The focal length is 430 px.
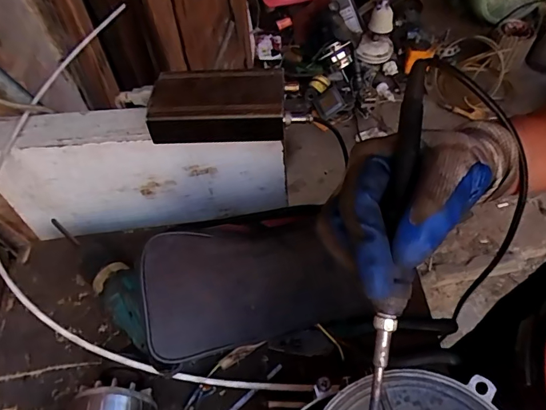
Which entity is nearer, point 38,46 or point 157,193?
point 157,193

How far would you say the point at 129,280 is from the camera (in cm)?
45.8

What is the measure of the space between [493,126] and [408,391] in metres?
0.18

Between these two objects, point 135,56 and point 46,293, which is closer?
point 46,293

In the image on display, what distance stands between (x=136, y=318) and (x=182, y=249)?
0.10m

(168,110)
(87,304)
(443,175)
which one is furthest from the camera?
(87,304)

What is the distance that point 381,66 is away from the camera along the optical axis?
1763mm

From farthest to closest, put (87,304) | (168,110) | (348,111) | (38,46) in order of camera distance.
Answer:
(348,111)
(38,46)
(87,304)
(168,110)

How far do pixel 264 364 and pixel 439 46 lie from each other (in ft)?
5.48

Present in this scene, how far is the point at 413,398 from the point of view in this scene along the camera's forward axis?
0.889ft

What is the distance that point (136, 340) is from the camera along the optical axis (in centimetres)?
43.1

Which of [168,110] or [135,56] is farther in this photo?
[135,56]

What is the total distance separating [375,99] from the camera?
169.8cm

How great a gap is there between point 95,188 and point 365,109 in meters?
1.34

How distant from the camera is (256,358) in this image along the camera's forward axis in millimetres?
448

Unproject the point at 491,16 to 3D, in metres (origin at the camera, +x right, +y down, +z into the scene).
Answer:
(0.997, -0.855, 1.930)

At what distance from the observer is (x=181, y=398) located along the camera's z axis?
432 mm

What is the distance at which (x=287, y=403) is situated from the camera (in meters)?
0.42

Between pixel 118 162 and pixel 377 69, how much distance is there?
1.47m

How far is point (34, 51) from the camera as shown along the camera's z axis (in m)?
0.65

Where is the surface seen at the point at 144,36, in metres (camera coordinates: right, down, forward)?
(-0.233, -0.306, 0.786)

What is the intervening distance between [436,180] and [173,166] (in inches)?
14.24

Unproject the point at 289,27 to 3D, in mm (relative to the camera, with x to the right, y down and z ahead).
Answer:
(72, -790, 1909)
